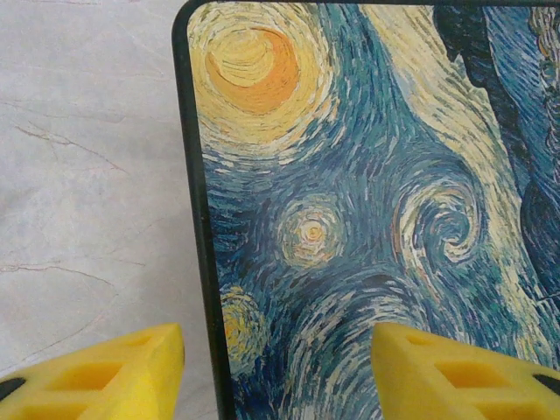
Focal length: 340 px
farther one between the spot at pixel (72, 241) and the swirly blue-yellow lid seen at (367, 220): The spot at pixel (72, 241).
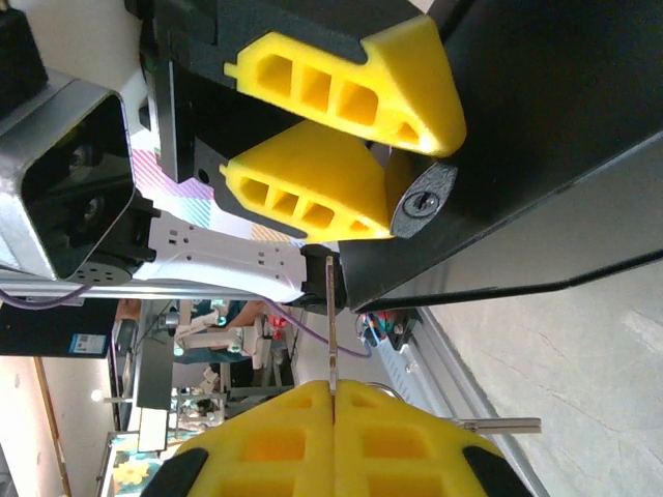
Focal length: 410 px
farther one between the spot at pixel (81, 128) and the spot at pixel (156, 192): The spot at pixel (156, 192).
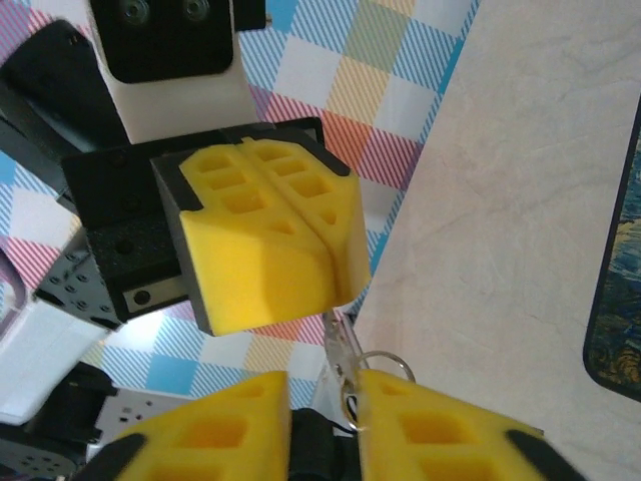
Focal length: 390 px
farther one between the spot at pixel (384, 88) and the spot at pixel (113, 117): The spot at pixel (384, 88).
